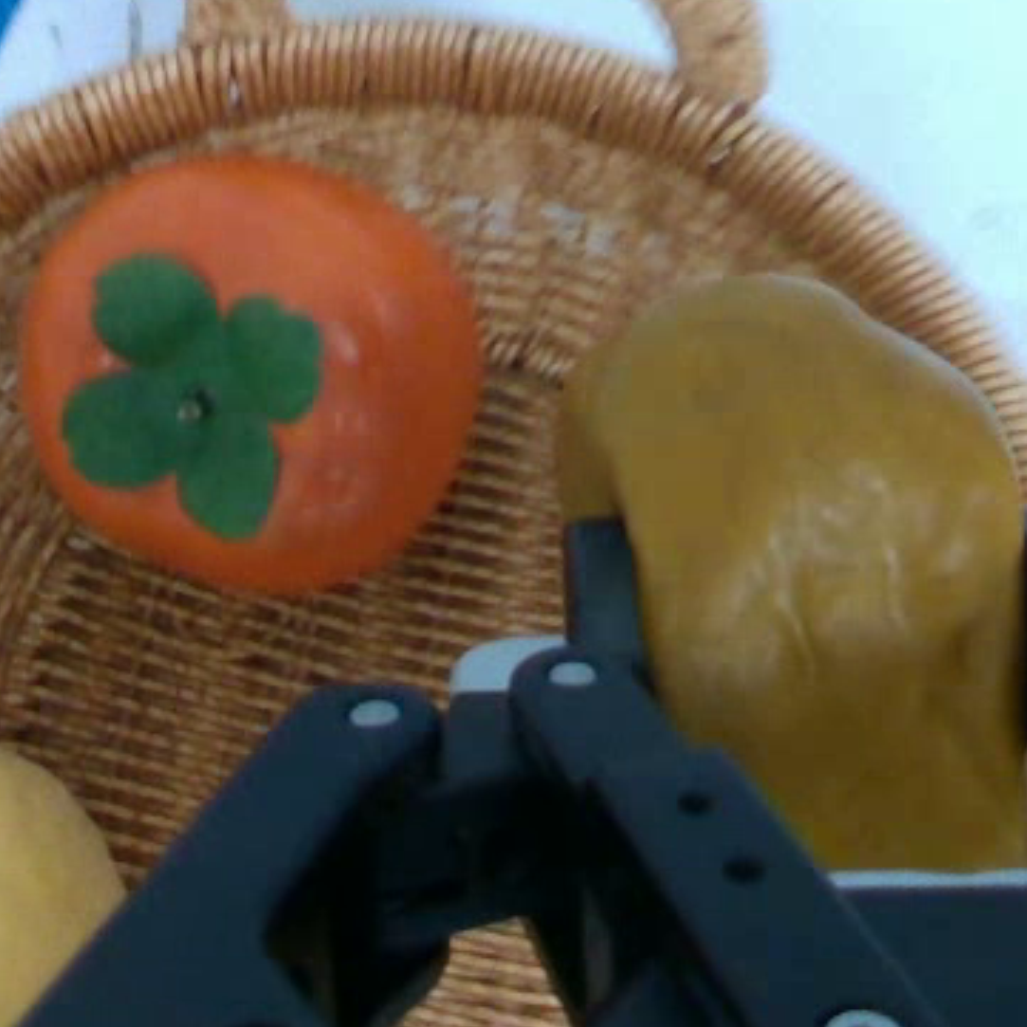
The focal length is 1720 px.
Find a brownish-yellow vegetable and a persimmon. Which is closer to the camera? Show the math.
Brownish-yellow vegetable: at (809, 476), depth ≈ 17.3 cm
Persimmon: at (251, 362), depth ≈ 31.0 cm
Compare the depths: 17.3 < 31.0
Closer to the camera: brownish-yellow vegetable
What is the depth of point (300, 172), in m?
0.326
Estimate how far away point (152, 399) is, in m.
0.315
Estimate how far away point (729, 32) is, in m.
0.304
